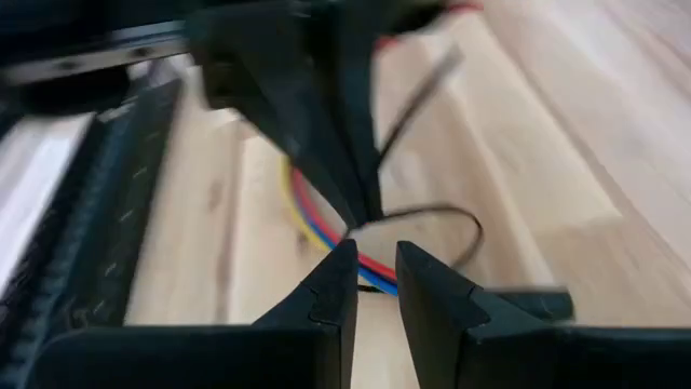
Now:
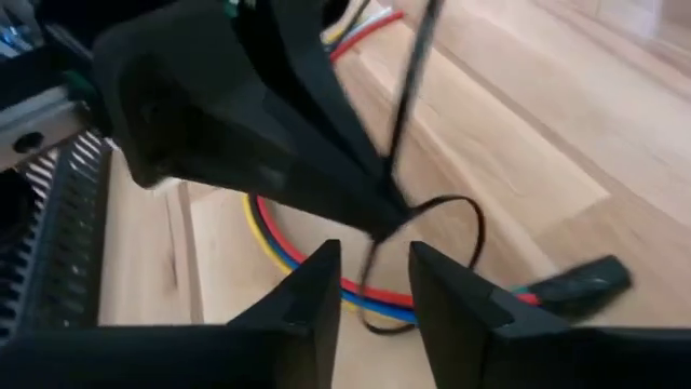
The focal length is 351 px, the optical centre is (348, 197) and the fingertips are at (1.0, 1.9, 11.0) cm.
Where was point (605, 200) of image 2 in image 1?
[611, 217]
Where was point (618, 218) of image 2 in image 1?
[619, 237]
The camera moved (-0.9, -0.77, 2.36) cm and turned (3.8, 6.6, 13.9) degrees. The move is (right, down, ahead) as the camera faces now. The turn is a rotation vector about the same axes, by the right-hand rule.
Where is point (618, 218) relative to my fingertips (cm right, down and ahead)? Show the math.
In image 1: (619, 237)
Lens distortion: small
With the camera's turn undone = (619, 237) rotated by (-3.8, -6.6, -13.9) degrees = (565, 200)
Disparity in x = 565 - 618 = -53 px
Pixels from centre = 565 - 348 = 217 px
Depth = (focal length · move right - pixels from centre · move ahead) / disparity = (351 · (-0.9) - 217 · 2.36) / (-53) = (-315.9 - 512.12) / (-53) = -828.02 / (-53) = 15.6 cm
Right of the camera ≈ 12.2 cm
Down from the camera ≈ 1.0 cm
From the fingertips = (right, down, depth) - fingertips = (12.2, 1.0, 15.6) - (1.0, 1.9, 11.0) = (11.2, -0.9, 4.6) cm
Would the fingertips close on that exact spot? no
